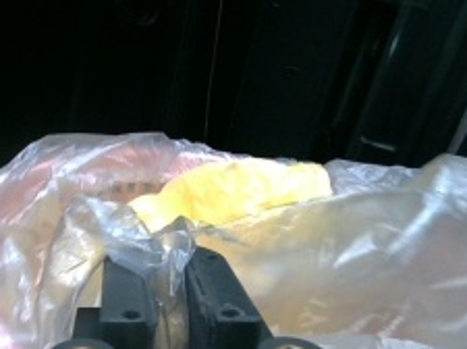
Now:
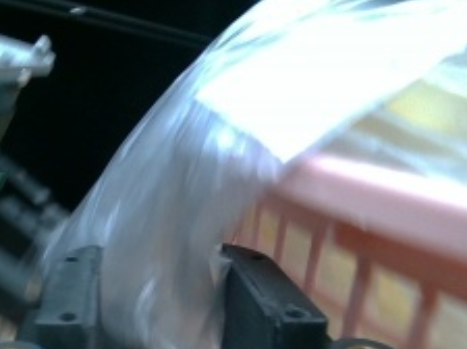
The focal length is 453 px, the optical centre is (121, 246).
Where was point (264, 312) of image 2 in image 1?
on the gripper
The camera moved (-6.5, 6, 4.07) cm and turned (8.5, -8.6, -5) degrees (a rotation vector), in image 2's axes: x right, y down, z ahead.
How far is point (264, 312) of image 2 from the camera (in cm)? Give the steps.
In image 1: it moves with the camera, so can't triangulate
Estimated depth ~ 7.6 cm
